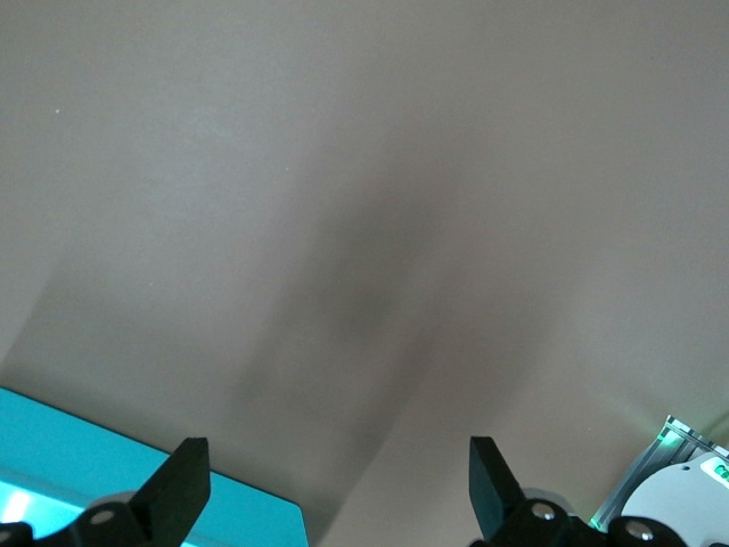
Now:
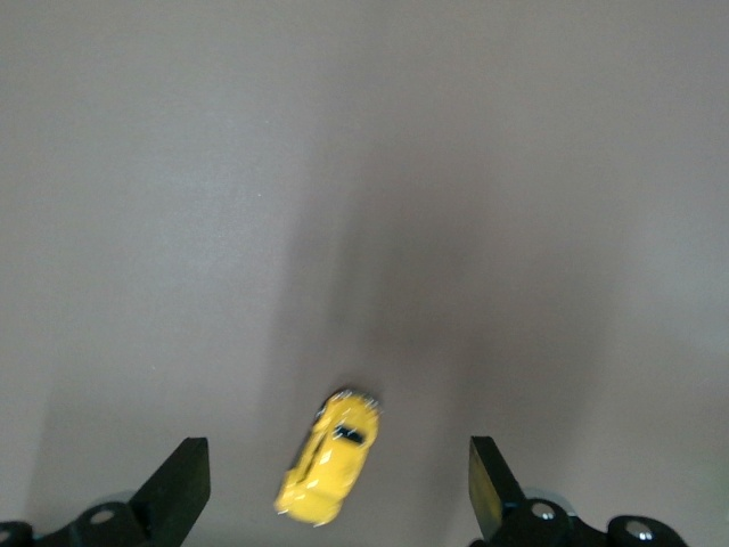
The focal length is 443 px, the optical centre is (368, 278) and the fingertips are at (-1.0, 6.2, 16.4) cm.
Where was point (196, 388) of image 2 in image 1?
[184, 311]
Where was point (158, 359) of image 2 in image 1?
[157, 278]
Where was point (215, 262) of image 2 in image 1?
[231, 212]
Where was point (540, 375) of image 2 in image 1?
[470, 380]
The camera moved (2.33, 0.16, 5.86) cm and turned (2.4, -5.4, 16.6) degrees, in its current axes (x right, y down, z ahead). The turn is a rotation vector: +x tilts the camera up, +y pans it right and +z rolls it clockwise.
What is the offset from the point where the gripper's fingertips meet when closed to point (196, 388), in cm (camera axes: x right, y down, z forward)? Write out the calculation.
Match in image 1: (184, 311)
Lens distortion: small
Corrected for the turn = (184, 311) rotated by (-2.4, 5.4, -16.6) degrees = (249, 372)
Parallax in x = 249 − 196 = 53 px
Pixels from centre = 249 − 368 = -119 px
Depth = (focal length × move right − pixels from centre × move ahead) ÷ parallax = (443 × 2.33 − (-119) × 5.86) ÷ 53 = (1032.19 − (-697.34)) ÷ 53 = 1729.53 ÷ 53 = 32.6 cm
Right of the camera = (x − centre x) × depth ÷ focal length = (196 − 368) × 32.6 ÷ 443 = -12.7 cm
Down from the camera = (y − centre y) × depth ÷ focal length = (388 − 278) × 32.6 ÷ 443 = 8.1 cm
Offset = (right, down, depth) − fingertips = (-12.7, 8.1, 32.6) − (-1.0, 6.2, 16.4) = (-11.7, 1.9, 16.2) cm
If I closed now, would that point be between the fingertips? no
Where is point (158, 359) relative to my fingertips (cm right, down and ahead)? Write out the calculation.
Match in image 1: (157, 278)
Lens distortion: small
Corrected for the turn = (157, 278) rotated by (-2.4, 5.4, -16.6) degrees = (216, 348)
Parallax in x = 216 − 158 = 58 px
Pixels from centre = 216 − 368 = -152 px
Depth = (focal length × move right − pixels from centre × move ahead) ÷ parallax = (443 × 2.33 − (-152) × 5.86) ÷ 58 = (1032.19 − (-890.72)) ÷ 58 = 1922.91 ÷ 58 = 33.2 cm
Right of the camera = (x − centre x) × depth ÷ focal length = (158 − 368) × 33.2 ÷ 443 = -15.7 cm
Down from the camera = (y − centre y) × depth ÷ focal length = (359 − 278) × 33.2 ÷ 443 = 6.1 cm
Offset = (right, down, depth) − fingertips = (-15.7, 6.1, 33.2) − (-1.0, 6.2, 16.4) = (-14.7, -0.1, 16.8) cm
If I closed now, would that point be between the fingertips? no
